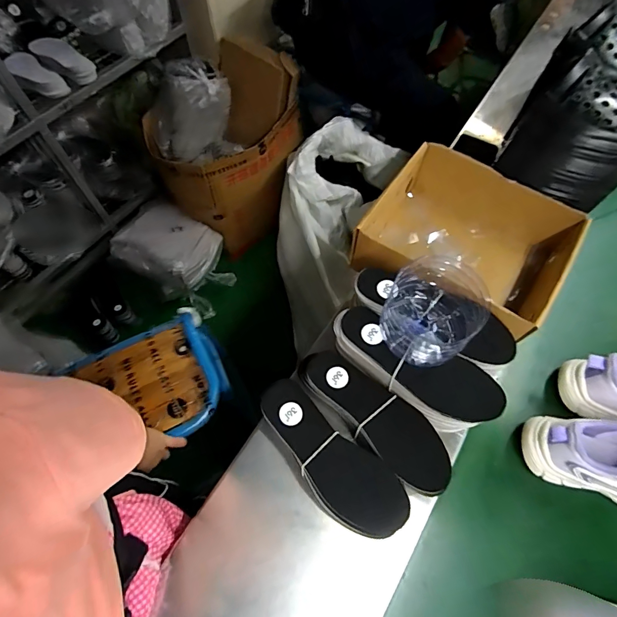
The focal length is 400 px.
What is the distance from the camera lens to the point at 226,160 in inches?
45.36

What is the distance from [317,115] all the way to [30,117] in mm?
1073

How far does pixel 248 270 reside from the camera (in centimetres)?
151.2

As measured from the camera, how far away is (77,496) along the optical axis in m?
0.240

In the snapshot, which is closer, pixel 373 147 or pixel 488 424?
pixel 488 424

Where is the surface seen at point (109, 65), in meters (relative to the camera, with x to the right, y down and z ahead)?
(-0.548, -0.671, 1.095)

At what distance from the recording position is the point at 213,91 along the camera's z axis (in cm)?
118.3

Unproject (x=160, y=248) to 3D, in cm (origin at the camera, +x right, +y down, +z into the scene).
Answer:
(-46.1, -18.7, 123.6)

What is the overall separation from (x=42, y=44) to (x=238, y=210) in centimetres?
67.1

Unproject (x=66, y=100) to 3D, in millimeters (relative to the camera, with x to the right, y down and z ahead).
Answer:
(-618, -532, 1014)

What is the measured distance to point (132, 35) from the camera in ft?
3.501

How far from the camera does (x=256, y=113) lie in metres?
1.269

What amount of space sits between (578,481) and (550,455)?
0.058 metres

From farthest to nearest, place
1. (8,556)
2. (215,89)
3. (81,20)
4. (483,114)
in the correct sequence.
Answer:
(215,89) → (81,20) → (483,114) → (8,556)

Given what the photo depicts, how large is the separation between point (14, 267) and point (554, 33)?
161.0 centimetres

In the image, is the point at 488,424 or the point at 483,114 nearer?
the point at 488,424

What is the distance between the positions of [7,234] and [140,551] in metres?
1.104

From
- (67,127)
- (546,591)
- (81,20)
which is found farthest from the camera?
(67,127)

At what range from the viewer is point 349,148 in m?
1.292

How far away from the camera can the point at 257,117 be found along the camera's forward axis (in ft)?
4.167

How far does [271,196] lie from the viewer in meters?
1.394

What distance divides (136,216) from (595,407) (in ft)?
4.475

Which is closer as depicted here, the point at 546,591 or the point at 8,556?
the point at 8,556
